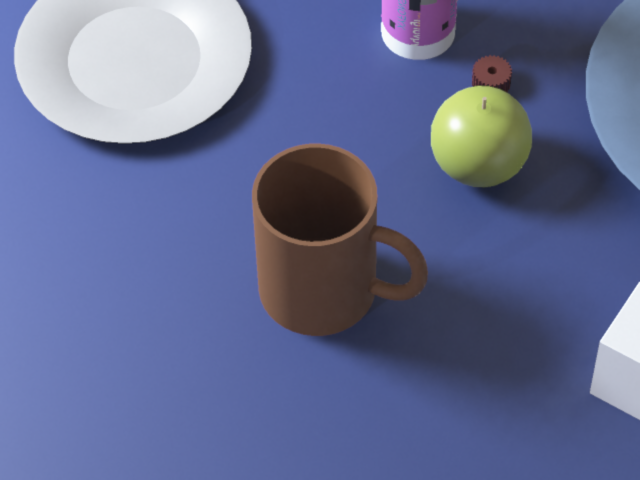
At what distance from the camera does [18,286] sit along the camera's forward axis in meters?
1.296

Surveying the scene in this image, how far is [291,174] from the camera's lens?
1.245 meters

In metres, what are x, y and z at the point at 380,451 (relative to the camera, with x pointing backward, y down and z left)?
(-1.225, 0.128, -0.037)

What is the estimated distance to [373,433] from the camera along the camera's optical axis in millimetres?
1232

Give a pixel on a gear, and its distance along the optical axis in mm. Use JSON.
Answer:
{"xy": [492, 73], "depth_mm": 1378}

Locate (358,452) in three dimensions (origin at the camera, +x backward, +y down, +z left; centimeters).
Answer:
(-122.5, 12.9, -2.3)

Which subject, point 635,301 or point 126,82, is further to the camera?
point 126,82

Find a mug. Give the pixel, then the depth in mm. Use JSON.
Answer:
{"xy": [318, 212], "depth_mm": 1285}

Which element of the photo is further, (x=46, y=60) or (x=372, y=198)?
(x=46, y=60)

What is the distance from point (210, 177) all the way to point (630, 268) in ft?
0.927

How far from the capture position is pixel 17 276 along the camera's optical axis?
1300 millimetres

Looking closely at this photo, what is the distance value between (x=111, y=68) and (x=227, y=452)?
30.9cm

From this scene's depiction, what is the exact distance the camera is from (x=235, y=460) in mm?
1223

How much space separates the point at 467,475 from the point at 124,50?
0.398m

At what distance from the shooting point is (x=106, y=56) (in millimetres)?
1395

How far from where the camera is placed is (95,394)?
1.250 meters

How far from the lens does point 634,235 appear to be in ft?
4.301

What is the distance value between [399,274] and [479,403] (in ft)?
0.348
